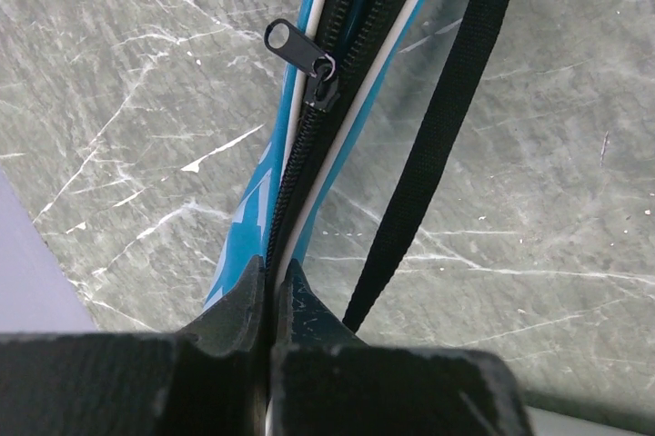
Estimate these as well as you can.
Left or right of the gripper: the black zipper at pixel <336, 76>? -> Right.
How far must the arm move sideways so the gripper is aligned with the strap? -> 10.9 cm right.
From the fingertips, how far forward (along the gripper axis) is the black zipper at pixel <336, 76>? -> 0.9 cm.
I need the approach-axis distance from the fingertips to the strap. -> 14.4 cm.
